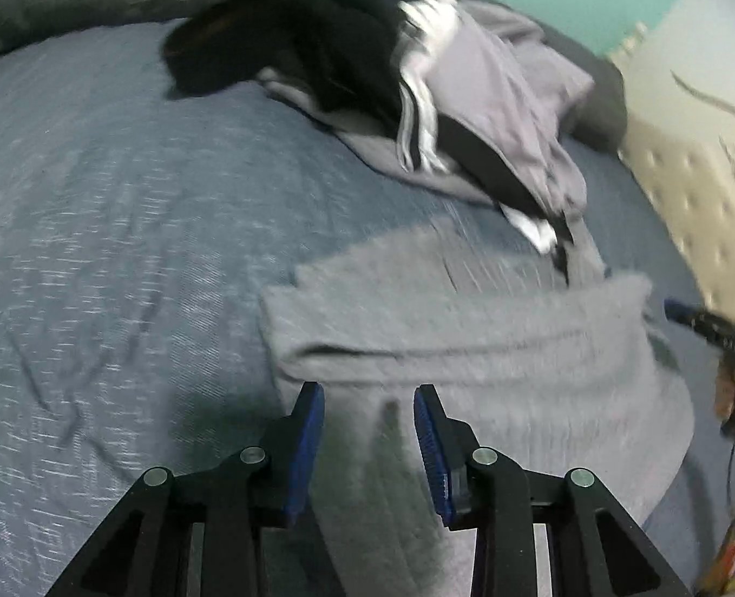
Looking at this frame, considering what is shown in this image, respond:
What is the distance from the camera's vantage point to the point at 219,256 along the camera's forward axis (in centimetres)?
18.3

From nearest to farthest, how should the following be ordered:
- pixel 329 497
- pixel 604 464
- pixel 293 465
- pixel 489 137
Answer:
1. pixel 293 465
2. pixel 329 497
3. pixel 604 464
4. pixel 489 137

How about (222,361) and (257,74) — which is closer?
(222,361)

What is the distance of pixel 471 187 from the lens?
1.016ft

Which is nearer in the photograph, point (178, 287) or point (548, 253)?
point (178, 287)

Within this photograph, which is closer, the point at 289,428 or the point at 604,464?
the point at 289,428

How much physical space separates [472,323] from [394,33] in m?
0.245

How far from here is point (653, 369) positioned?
26.9cm

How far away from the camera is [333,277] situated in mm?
195

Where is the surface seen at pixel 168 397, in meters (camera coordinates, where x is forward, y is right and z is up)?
(0.135, -0.095, -0.047)

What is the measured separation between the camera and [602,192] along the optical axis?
0.596m

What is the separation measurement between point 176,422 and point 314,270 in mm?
114

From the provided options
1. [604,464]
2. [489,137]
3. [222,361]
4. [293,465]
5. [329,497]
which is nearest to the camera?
[293,465]

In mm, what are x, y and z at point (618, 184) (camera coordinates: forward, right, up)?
(690, 686, 316)

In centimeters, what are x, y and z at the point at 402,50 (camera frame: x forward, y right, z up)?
(23.4, 3.1, 21.8)

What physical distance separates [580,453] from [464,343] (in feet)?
0.427

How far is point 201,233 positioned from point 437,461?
18.1cm

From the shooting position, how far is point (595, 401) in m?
0.217

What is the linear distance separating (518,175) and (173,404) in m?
0.347

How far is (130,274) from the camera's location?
0.155 metres

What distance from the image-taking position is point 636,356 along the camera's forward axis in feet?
0.877

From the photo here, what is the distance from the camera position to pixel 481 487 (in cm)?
6.7

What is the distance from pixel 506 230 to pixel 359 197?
0.552ft
